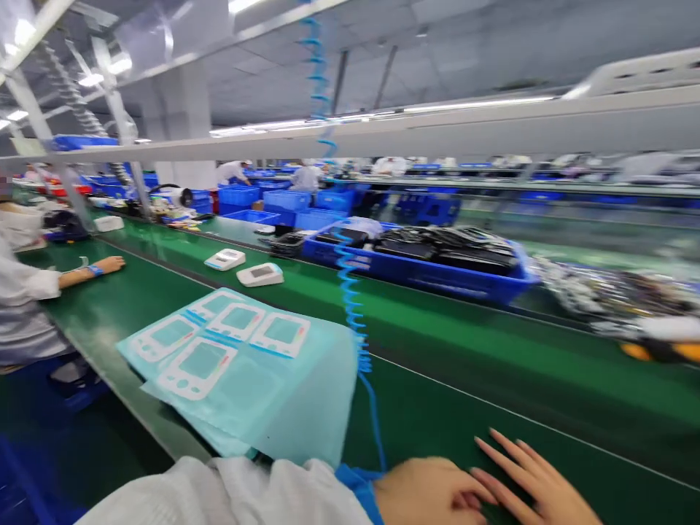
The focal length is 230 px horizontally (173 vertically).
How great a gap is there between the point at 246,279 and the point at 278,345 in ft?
1.10

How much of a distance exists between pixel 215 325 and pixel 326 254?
54.8 cm

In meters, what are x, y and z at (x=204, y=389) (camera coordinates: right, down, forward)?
(-0.199, 0.252, 0.293)

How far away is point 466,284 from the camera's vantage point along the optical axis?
81.7 centimetres

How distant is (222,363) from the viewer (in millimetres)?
336

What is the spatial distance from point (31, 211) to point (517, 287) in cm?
154.1

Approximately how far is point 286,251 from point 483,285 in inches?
22.39

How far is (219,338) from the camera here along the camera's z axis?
0.38 metres

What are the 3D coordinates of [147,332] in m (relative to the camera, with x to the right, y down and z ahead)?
(-0.379, 0.190, 0.351)

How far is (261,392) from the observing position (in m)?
0.32

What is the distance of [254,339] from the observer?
1.324ft

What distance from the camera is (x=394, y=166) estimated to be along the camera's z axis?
15.246ft

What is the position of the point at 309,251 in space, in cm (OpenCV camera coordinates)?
(-13.8, -5.6, 88.2)

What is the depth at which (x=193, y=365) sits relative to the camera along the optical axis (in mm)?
316

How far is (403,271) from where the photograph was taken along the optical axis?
81.9cm

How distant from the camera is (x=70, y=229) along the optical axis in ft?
2.26
